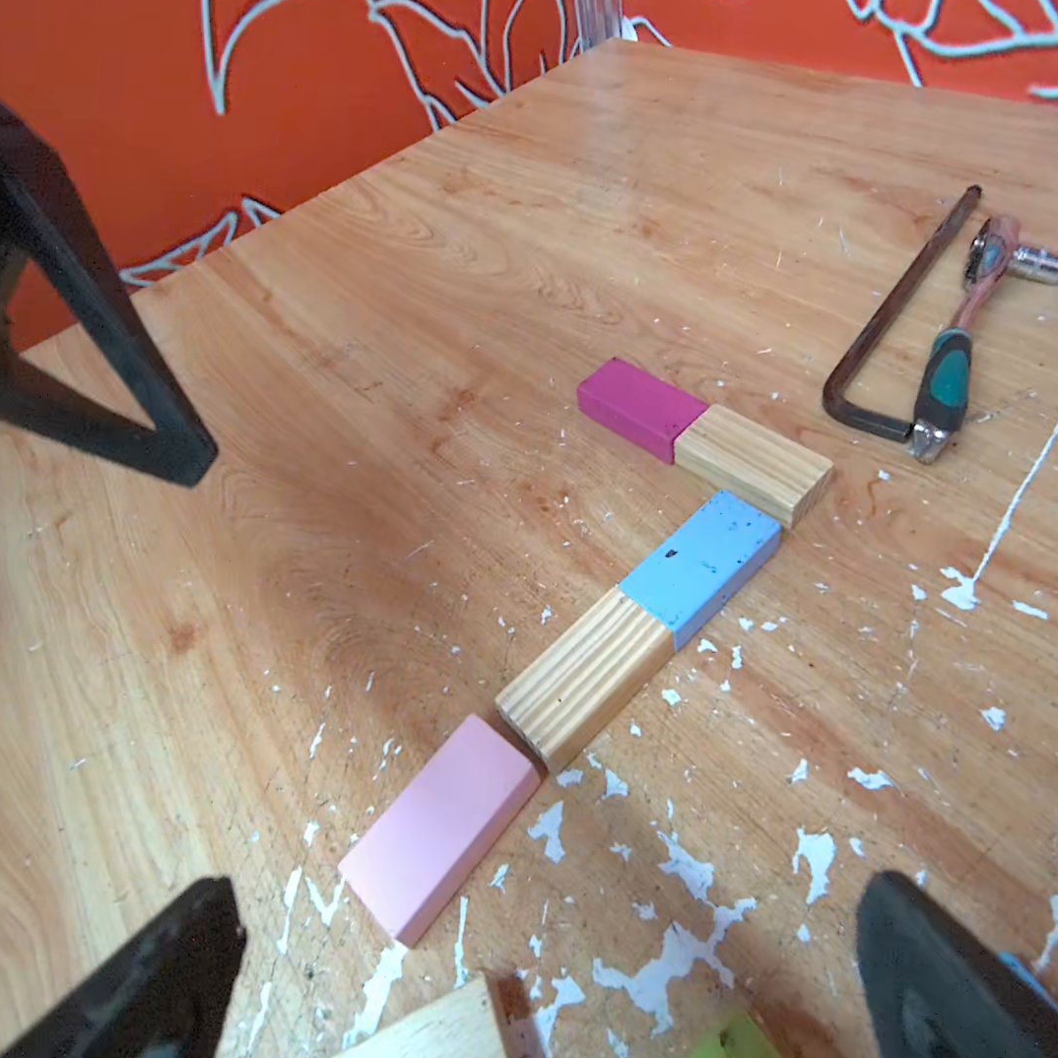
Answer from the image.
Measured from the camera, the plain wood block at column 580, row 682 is 22.7 cm away.
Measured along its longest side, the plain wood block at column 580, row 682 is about 6.1 cm.
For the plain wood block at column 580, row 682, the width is 3.1 cm.
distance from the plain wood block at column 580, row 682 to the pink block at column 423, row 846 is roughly 6.9 cm
